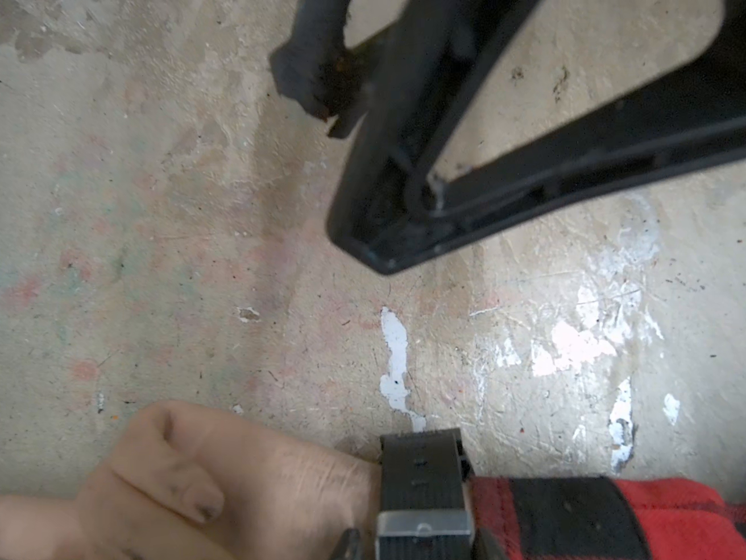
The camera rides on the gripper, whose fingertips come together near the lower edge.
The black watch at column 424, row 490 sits 14 mm from the gripper's fingertips.
